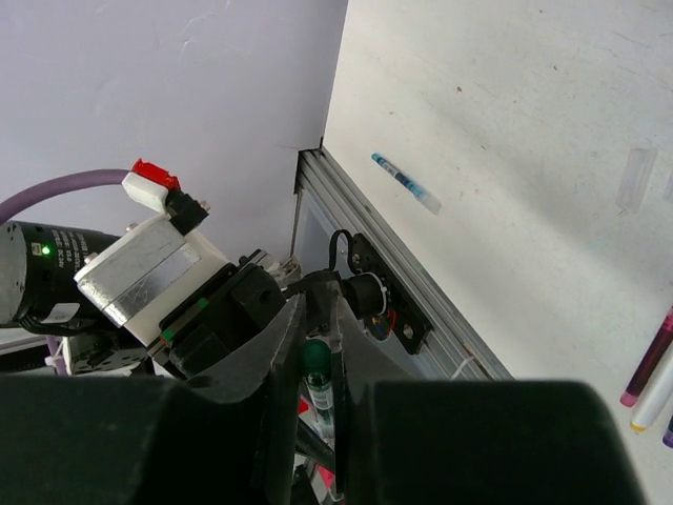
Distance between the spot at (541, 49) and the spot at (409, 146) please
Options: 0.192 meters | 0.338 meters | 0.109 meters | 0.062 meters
0.192 meters
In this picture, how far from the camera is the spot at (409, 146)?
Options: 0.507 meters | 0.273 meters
0.507 meters
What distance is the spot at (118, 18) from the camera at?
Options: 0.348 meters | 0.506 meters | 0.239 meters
0.506 meters
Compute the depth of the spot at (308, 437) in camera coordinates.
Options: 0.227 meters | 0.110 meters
0.227 meters
